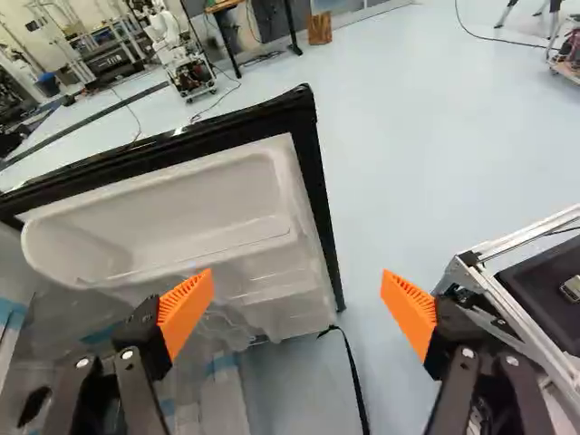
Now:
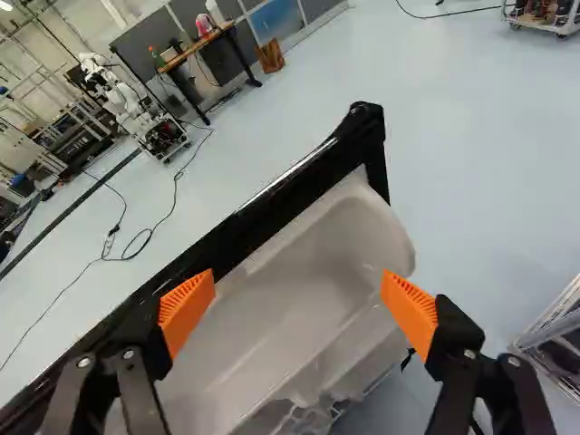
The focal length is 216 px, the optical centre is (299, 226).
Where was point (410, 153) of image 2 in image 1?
[405, 158]
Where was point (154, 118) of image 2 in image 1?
[188, 55]
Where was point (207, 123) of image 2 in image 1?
[238, 76]
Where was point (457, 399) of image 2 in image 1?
on the gripper
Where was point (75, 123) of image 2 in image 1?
[113, 39]
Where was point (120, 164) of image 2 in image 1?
[146, 92]
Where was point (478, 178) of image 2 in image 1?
[453, 196]
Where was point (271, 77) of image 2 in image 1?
[314, 49]
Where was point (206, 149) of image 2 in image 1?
[229, 100]
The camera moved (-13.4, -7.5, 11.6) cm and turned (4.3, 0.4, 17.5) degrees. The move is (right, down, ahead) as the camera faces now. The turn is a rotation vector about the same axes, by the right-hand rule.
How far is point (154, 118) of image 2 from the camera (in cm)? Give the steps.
Same point in image 1: (188, 55)
Lens distortion: small
Corrected for the turn = (188, 55) rotated by (-4.3, -0.4, -17.5) degrees = (149, 118)
Shift in x = 149 − 154 = -5 px, too small to triangulate
Depth ≈ 240.5 cm
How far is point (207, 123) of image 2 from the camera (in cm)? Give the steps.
Same point in image 1: (238, 76)
Lens distortion: small
Corrected for the turn = (238, 76) rotated by (-4.3, -0.4, -17.5) degrees = (201, 122)
Shift in x = 201 − 207 = -6 px, too small to triangulate
Depth ≈ 282.7 cm
